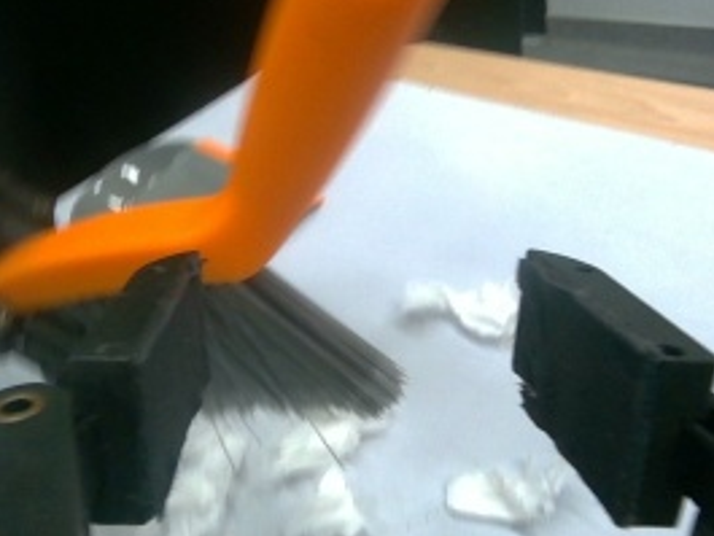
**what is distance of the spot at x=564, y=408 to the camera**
9.2 cm

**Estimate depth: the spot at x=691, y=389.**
7.4 cm

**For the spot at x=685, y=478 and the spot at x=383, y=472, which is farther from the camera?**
the spot at x=383, y=472

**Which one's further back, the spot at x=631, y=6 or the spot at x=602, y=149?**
the spot at x=631, y=6

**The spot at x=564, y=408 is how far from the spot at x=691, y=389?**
2.2 cm

